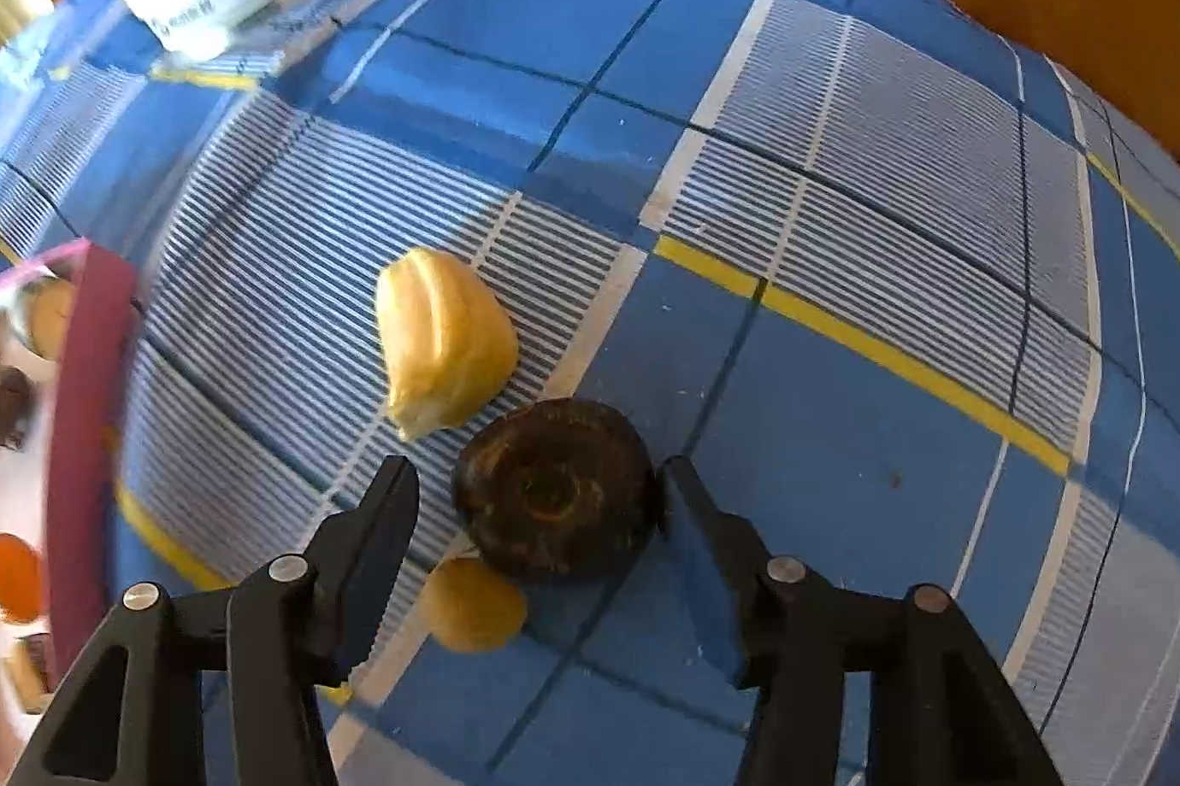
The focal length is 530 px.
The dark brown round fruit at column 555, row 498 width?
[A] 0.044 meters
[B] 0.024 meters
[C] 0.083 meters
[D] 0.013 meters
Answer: [A]
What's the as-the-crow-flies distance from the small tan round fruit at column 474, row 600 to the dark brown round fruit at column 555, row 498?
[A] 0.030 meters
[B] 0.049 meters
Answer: [A]
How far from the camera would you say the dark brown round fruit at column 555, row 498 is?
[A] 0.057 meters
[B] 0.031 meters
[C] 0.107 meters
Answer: [C]
